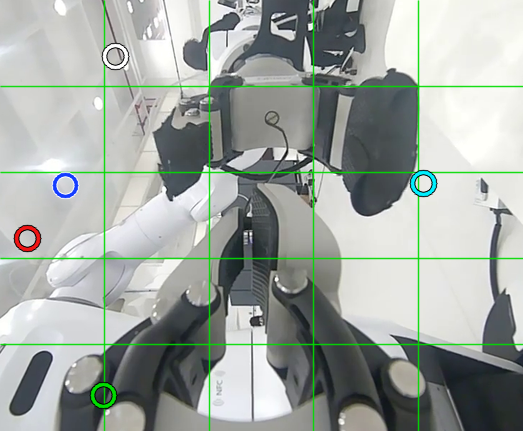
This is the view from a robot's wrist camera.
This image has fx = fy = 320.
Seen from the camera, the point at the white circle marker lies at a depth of 6.47 meters.
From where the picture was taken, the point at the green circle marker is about 0.06 meters away.
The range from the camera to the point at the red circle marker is 4.83 meters.
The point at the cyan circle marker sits 1.76 meters from the camera.
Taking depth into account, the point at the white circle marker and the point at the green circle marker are 7.89 meters apart.
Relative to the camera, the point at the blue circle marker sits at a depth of 5.43 meters.
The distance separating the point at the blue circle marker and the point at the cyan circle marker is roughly 5.69 meters.
